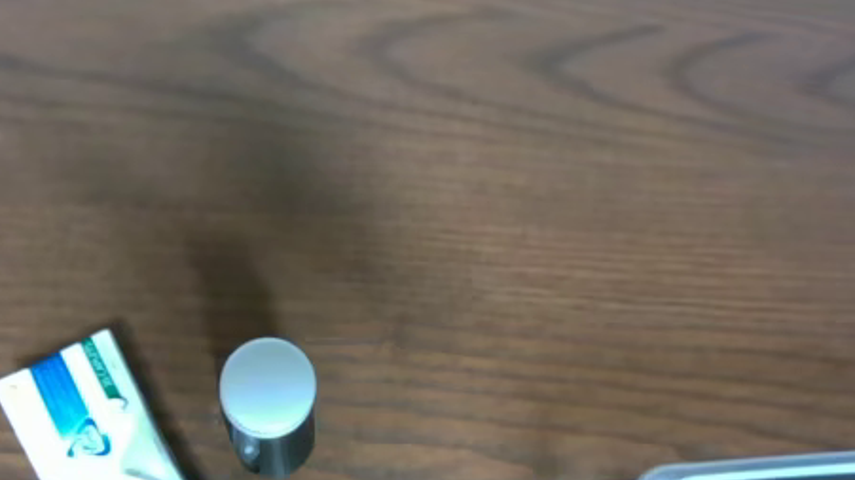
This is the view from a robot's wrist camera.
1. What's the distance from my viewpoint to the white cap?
Close to 18.7cm.
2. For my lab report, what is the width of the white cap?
I'd say 2.8cm.
